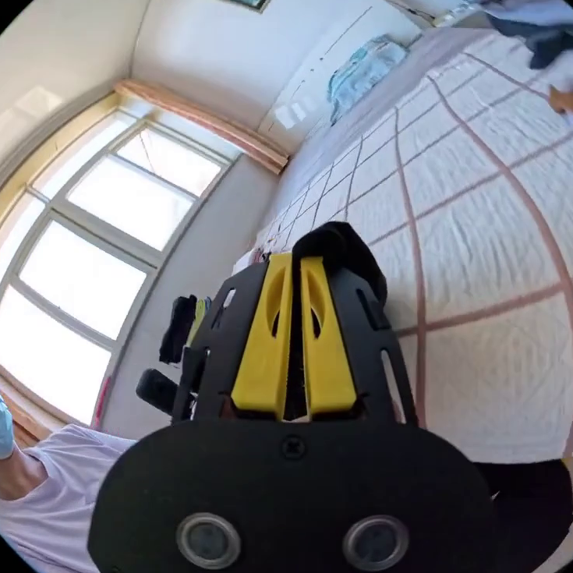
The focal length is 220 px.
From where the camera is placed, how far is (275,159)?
2012mm

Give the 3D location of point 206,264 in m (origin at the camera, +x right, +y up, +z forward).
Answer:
(-0.609, 0.165, 1.594)

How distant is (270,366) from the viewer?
70mm

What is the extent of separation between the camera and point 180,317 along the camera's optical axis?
1010 mm

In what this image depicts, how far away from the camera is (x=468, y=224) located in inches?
8.89

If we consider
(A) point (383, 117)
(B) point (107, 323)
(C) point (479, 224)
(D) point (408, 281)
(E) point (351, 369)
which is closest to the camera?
(E) point (351, 369)

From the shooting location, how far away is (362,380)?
63mm

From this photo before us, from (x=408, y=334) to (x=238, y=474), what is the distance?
0.898ft

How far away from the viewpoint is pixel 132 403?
3.640ft

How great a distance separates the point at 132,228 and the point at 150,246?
26.9 cm

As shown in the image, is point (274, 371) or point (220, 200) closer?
point (274, 371)

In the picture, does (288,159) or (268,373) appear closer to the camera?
(268,373)

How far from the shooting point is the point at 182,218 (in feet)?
5.49

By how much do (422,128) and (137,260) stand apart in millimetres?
1880

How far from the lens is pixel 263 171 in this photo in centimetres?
205.7

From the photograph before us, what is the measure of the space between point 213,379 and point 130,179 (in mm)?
2392

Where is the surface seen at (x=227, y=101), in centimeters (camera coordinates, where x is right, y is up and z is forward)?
(-66.6, 196.7, 180.7)

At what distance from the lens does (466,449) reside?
5.09 inches

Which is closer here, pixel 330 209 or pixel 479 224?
pixel 479 224

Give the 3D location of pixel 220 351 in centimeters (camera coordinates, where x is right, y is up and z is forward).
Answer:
(-2.4, -2.3, 7.4)

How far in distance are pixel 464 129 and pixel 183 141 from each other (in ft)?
8.60

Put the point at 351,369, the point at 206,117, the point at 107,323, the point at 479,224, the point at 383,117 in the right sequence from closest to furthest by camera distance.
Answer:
1. the point at 351,369
2. the point at 479,224
3. the point at 383,117
4. the point at 107,323
5. the point at 206,117
